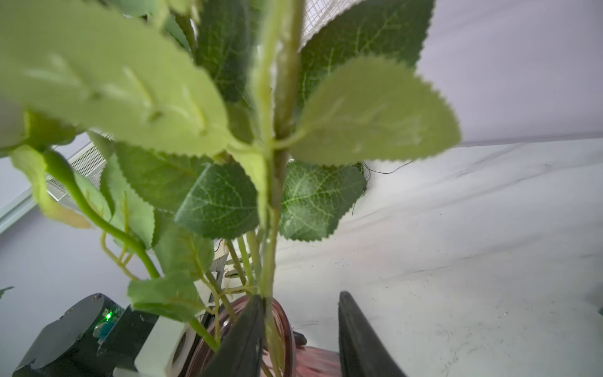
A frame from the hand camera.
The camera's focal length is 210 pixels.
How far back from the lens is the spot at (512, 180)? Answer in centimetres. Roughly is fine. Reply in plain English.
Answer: Roughly 33 centimetres.
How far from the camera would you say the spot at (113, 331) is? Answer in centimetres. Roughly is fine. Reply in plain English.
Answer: Approximately 14 centimetres.
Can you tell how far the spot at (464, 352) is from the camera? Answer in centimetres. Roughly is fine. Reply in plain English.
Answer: Maybe 24 centimetres.
